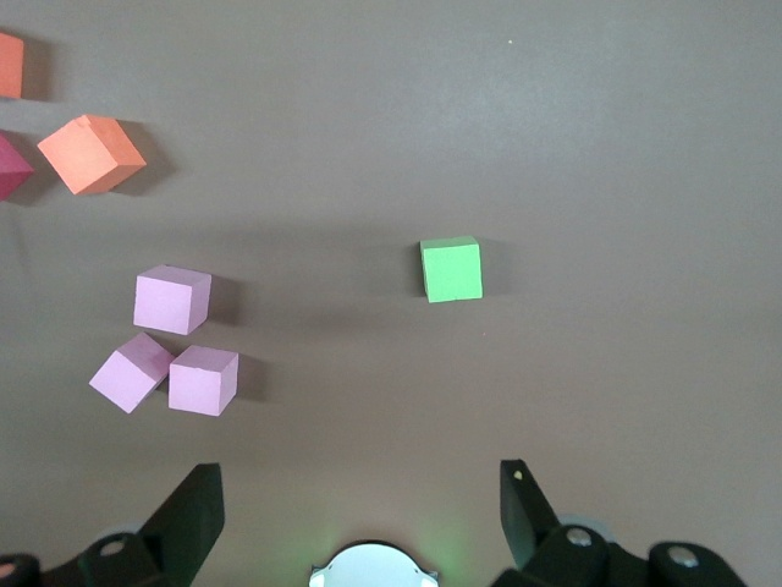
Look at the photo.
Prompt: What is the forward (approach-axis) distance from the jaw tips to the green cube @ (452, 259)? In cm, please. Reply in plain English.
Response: Along where the gripper points, the separation between its tips and the green cube @ (452, 259) is 34.7cm.

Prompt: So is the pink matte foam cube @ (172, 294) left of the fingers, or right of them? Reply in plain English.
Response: Aligning the TCP with the pink matte foam cube @ (172, 294) requires a shift to the left.

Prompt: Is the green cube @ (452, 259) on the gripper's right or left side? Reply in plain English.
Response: Relative to my fingers, the green cube @ (452, 259) is on my right.

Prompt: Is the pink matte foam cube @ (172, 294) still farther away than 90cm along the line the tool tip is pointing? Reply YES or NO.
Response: NO

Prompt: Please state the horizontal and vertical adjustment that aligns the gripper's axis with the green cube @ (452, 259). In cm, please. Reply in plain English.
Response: To line the gripper up with the green cube @ (452, 259) in its own frame, it should move 7.6cm to the right and 5.8cm up.

